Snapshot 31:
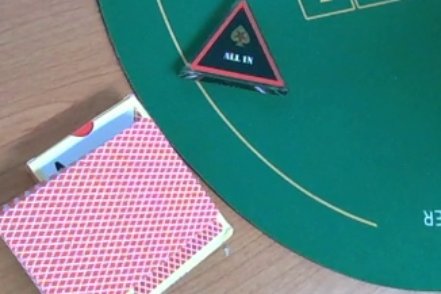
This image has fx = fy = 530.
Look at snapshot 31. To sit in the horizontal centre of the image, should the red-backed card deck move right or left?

right

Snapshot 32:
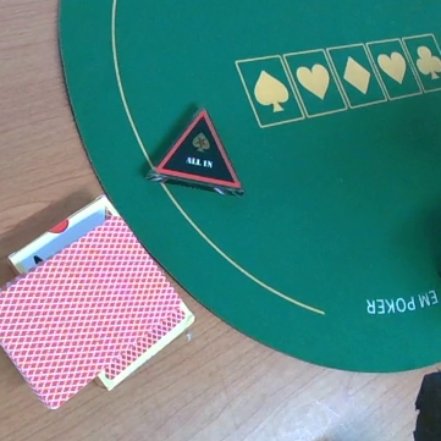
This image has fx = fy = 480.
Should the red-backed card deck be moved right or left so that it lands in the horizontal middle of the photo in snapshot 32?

right

